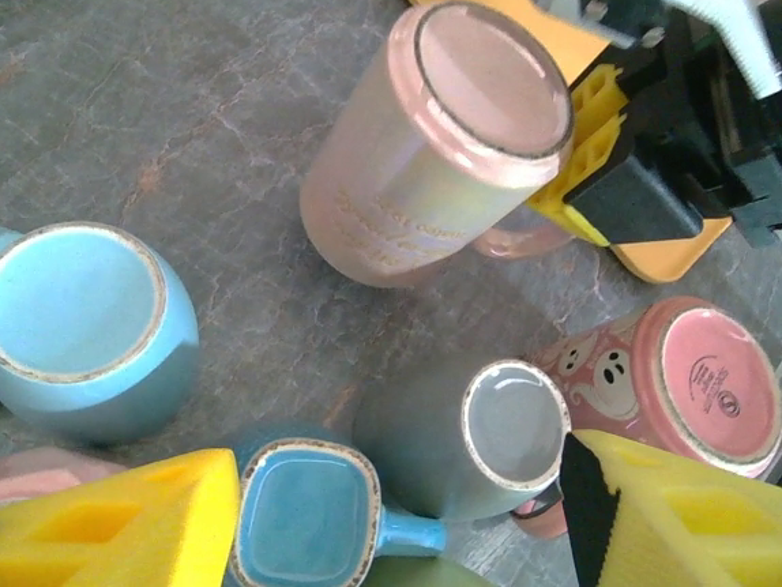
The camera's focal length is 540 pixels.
Determine if the end effector, advanced 6cm along its pointing direction, would still be short of the light-blue mug at column 85, row 327.
a) No
b) Yes
-> b
wrist view, how much up or down to line the jaws with the shiny pale-pink mug at column 454, row 127?
a) 3.4cm up
b) 3.4cm down
-> a
What is the forward (approach-axis) distance from the jaw tips to the shiny pale-pink mug at column 454, row 127?
a) 11.4cm
b) 7.1cm
-> a
Should the end effector go left or right so it's aligned with the shiny pale-pink mug at column 454, row 127?
a) right
b) left
-> a
left or right for the light-blue mug at column 85, row 327
a) right
b) left
-> b
